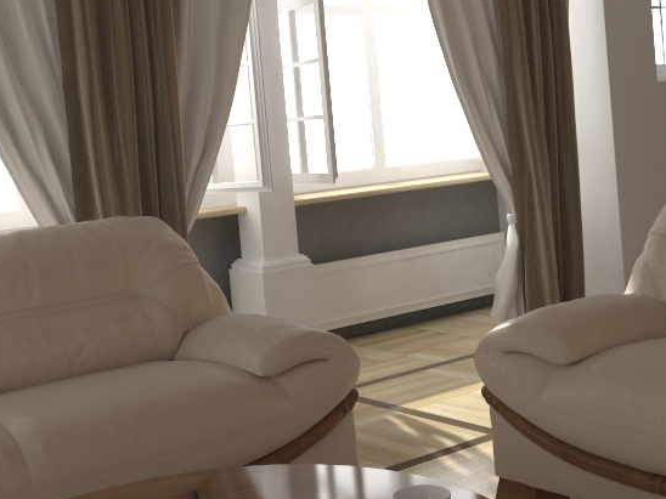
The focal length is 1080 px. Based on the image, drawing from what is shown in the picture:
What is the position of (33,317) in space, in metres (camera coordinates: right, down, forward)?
(-0.90, 0.20, 3.25)

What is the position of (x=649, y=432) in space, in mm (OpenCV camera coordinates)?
(774, 446, 2690)

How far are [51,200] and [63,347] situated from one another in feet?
3.45

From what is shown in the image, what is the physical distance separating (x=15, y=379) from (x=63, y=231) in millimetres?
552

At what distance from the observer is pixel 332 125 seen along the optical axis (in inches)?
201

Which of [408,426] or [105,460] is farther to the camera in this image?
[408,426]

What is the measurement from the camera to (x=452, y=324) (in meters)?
6.03

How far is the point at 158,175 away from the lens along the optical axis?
4.33 m

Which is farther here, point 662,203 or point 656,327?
point 662,203

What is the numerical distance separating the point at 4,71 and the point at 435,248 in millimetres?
2898

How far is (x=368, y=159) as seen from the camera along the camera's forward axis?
6.14 m

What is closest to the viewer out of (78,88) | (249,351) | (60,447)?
(60,447)

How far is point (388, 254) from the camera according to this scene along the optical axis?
19.4ft

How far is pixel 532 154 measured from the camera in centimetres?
546

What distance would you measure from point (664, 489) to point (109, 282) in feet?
5.75

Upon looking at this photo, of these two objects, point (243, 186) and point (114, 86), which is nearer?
point (114, 86)

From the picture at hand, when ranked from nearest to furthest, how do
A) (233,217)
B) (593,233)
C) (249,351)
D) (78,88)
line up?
(249,351) < (78,88) < (233,217) < (593,233)

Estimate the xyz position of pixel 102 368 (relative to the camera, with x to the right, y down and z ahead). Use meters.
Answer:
(-0.71, 0.37, 3.34)

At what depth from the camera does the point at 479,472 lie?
11.5 ft

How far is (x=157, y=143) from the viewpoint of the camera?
4319 mm

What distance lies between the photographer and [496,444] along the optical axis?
10.5ft

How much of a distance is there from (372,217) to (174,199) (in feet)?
6.16

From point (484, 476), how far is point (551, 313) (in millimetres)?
664
